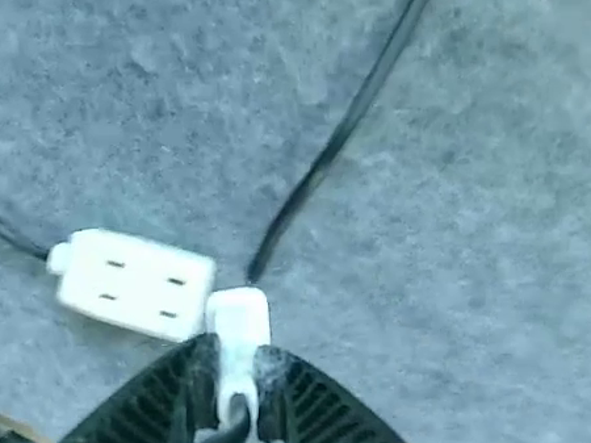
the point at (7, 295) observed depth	22.2 cm
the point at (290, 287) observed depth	21.6 cm
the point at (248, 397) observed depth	11.7 cm
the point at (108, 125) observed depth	21.6 cm
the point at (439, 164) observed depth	21.0 cm
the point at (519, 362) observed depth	21.3 cm
